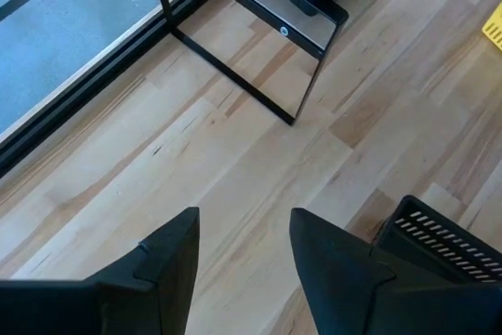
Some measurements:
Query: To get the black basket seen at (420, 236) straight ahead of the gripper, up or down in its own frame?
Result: down
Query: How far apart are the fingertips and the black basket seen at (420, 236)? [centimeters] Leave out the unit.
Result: 27.8
